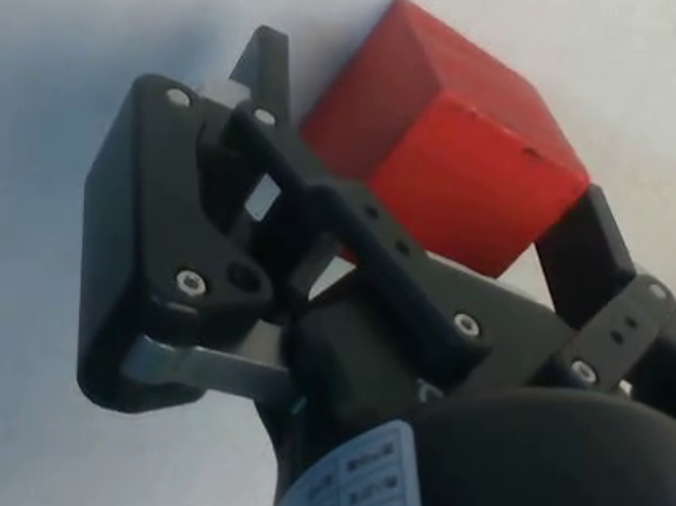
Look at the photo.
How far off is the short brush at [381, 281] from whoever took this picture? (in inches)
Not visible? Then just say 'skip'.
skip
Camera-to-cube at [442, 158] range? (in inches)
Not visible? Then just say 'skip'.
8.9
